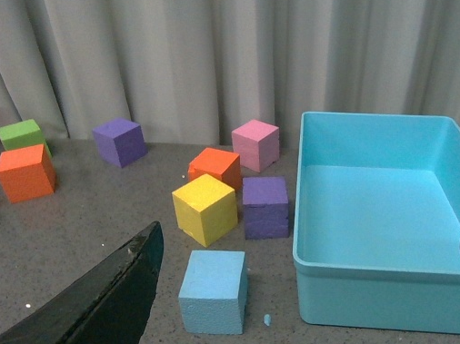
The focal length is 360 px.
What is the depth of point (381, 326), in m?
0.367
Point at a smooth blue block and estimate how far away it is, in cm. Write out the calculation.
Location: (214, 290)
Edge pixels: (213, 250), (213, 334)
Apparent size = 334 - 250 = 84 px
Real size ≈ 8.4 cm
Distance = focal length * real size / apparent size = 360 * 8.4 / 84 = 36.0 cm
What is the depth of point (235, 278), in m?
0.364
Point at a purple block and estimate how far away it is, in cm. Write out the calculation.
Location: (267, 206)
Edge pixels: (265, 177), (265, 238)
Apparent size = 238 - 177 = 61 px
Real size ≈ 8.2 cm
Distance = focal length * real size / apparent size = 360 * 8.2 / 61 = 48.4 cm
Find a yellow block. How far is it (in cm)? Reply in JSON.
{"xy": [205, 207], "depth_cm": 44.7}
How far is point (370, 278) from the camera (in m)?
0.324
